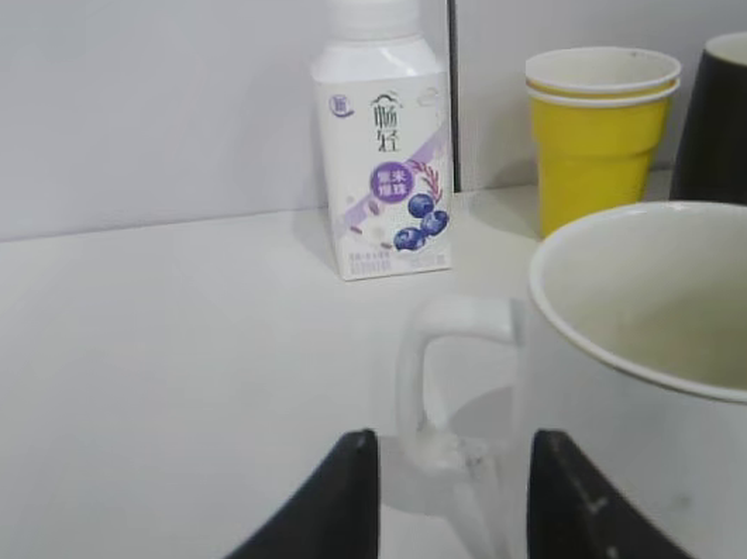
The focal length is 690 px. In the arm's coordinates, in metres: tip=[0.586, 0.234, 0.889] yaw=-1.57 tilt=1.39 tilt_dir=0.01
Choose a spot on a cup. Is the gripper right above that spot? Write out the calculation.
Cup: pixel (719, 404)
Spot straight below the gripper: below the picture
Gap right in the picture ≈ 0.044 m
Gap up in the picture ≈ 0.006 m
Picture right, in the arm's axes = (cos(yaw), sin(yaw)) = (cos(-1.57), sin(-1.57)) = (0.001, -1.000)
Picture up, in the arm's axes = (-sin(yaw), cos(yaw)) = (1.000, 0.001)
Move = gap right × picture right + gap up × picture up = 0.044 × (0.001, -1.000) + 0.006 × (1.000, 0.001) = (0.006, -0.044) m
Target = tip + move = (0.586, 0.234) + (0.006, -0.044) = (0.592, 0.190) m
Distance to move = √(0.006² + (-0.044)²) = 0.044 m
Lined up (within 0.02 m)? 0.044 ≥ 0.02, so no
